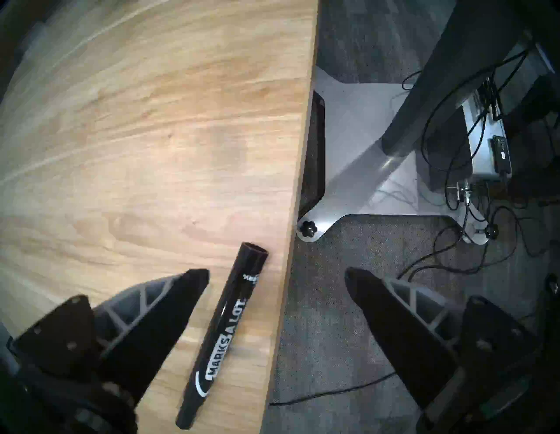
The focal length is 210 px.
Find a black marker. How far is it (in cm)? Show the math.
Pixel: (222, 336)
Edge pixels: (206, 331), (231, 342)
Apparent size = sqrt((231 - 206)**2 + (342 - 331)**2) = 27 px
Real size ~ 1.8 cm
Distance = focal length * real size / apparent size = 210 * 1.8 / 27 = 14.0 cm
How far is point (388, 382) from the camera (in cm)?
76.2
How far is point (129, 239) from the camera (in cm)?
16.8
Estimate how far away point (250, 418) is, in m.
0.138
